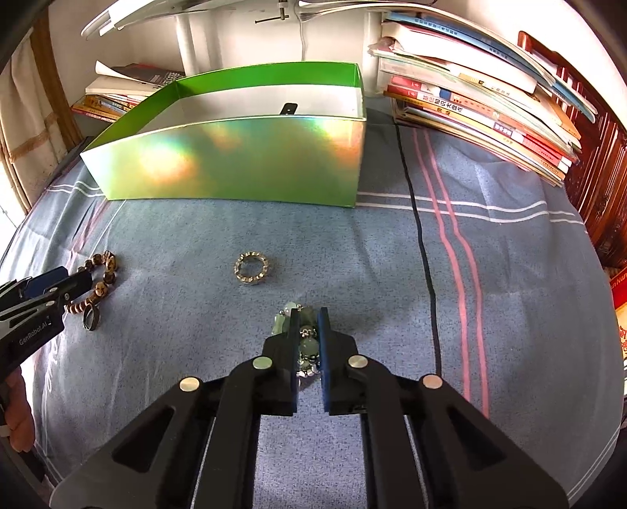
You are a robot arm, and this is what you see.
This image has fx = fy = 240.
(1) From point (191,367), how far is point (152,139)? [cm] Tell me briefly.
Solution: Around 15.9cm.
(2) Do you think point (152,139) or point (361,377) is closer to the camera? Tell me briefly.
Solution: The closer one is point (361,377).
(3) Camera-to-point (420,333) range? [cm] Tell me briefly.
Solution: That's 12.2cm.
(4) Could you estimate how far point (512,221) is from the camera? [cm] Tell me briefly.
Solution: 16.6cm or so.
(5) Give me the range from the camera to point (191,367). [cm] Tell me briefly.
Solution: 11.3cm or so.
(6) Point (297,332) — depth? [cm] Tell me briefly.
Solution: It's 9.8cm away.
(7) camera to point (267,341) distance pls
[cm] Tell me briefly.
Solution: 9.2cm.
(8) How far off is point (512,221) from point (361,377)? [cm] Tell me briefly.
Solution: The distance is about 21.1cm.
